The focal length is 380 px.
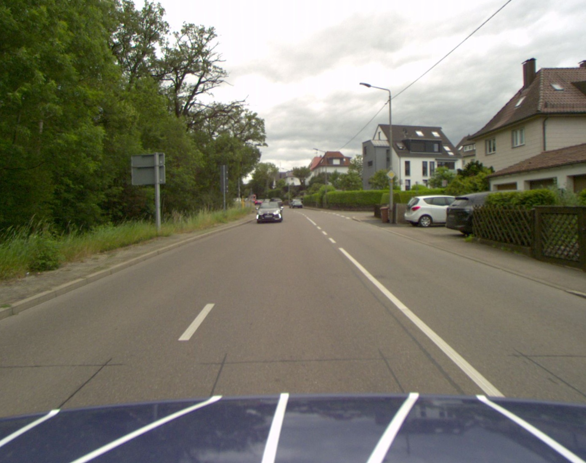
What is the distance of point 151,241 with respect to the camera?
1488 centimetres

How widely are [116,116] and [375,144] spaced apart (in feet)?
151

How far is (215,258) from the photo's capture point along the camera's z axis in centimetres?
1123

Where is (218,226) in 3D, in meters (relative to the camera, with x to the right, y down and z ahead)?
(-4.46, -0.33, 22.70)

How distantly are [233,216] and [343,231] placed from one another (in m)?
13.8

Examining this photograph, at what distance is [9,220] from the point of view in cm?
1349

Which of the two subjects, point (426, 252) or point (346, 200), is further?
point (346, 200)

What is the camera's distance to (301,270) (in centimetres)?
886

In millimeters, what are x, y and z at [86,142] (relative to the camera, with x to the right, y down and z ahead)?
(-6431, -2777, 11597)

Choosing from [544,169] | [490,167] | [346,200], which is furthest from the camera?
[346,200]

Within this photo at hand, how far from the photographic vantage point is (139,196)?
82.4 ft

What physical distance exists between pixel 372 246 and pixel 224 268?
5357 millimetres

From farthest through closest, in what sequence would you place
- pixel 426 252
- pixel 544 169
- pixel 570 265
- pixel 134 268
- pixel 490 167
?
1. pixel 490 167
2. pixel 544 169
3. pixel 426 252
4. pixel 134 268
5. pixel 570 265

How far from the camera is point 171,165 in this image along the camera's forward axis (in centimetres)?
2962

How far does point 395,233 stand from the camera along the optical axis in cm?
1666

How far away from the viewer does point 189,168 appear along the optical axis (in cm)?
3372

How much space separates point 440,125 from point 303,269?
65.1m

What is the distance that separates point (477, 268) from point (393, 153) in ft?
176

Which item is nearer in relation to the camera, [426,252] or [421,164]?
[426,252]

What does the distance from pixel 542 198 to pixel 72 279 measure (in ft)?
37.3

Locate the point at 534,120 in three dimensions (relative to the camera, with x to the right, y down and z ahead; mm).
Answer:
(15751, -7308, 24897)

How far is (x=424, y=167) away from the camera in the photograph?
5940 centimetres

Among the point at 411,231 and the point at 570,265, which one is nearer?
the point at 570,265
